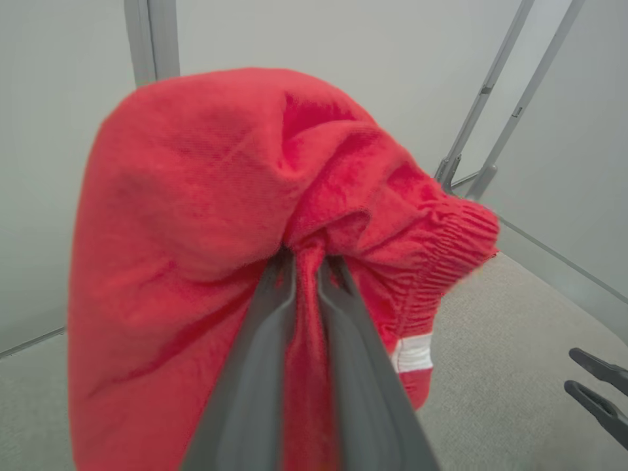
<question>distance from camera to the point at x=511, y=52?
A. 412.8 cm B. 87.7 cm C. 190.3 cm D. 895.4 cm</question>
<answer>B. 87.7 cm</answer>
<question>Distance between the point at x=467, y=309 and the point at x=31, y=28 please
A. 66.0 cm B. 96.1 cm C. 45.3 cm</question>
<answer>A. 66.0 cm</answer>
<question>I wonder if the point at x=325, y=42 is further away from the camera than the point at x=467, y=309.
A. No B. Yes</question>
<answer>B. Yes</answer>
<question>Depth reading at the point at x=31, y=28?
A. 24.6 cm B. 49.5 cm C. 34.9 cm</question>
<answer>C. 34.9 cm</answer>
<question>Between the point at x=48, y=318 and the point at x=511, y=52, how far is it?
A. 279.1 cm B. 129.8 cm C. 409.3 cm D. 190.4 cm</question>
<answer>B. 129.8 cm</answer>
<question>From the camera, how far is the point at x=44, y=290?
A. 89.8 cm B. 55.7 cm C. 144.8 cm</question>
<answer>B. 55.7 cm</answer>
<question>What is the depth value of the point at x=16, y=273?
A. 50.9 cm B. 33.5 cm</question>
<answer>A. 50.9 cm</answer>
